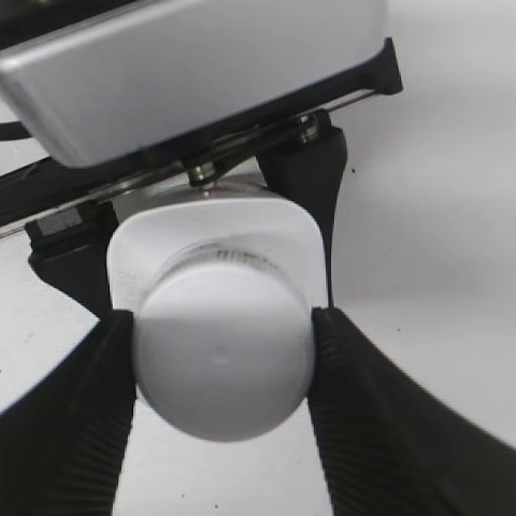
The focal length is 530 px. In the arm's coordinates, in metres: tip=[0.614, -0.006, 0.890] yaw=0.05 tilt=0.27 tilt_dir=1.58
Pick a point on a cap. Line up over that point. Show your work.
Cap: at (218, 360)
Where the gripper would land: (224, 348)
Gap right in the picture ≈ -0.002 m
Gap up in the picture ≈ 0.002 m
Picture right, in the arm's axes = (cos(yaw), sin(yaw)) = (cos(0.05), sin(0.05)) = (0.999, 0.050)
Picture up, in the arm's axes = (-sin(yaw), cos(yaw)) = (-0.050, 0.999)
Move = gap right × picture right + gap up × picture up = -0.002 × (0.999, 0.050) + 0.002 × (-0.050, 0.999) = (-0.002, 0.002) m
New position = tip + move = (0.614, -0.006) + (-0.002, 0.002) = (0.612, -0.004) m
Length of the move = √((-0.002)² + 0.002²) = 0.003 m
Lined up already (within 0.02 m)? 0.003 < 0.02, so yes
